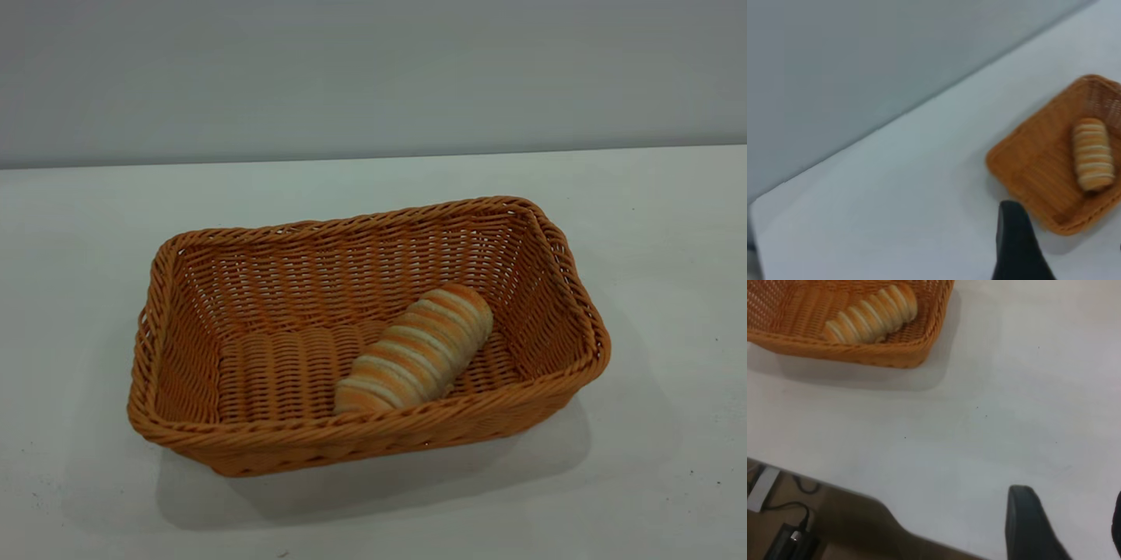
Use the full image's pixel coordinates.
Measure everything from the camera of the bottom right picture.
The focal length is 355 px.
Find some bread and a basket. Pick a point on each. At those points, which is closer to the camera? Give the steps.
Bread: at (870, 314), depth ≈ 47.1 cm
Basket: at (835, 346), depth ≈ 42.1 cm
Depths: 42.1 < 47.1
Answer: basket
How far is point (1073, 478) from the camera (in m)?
0.426
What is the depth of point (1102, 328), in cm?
52.0
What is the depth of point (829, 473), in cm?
44.4
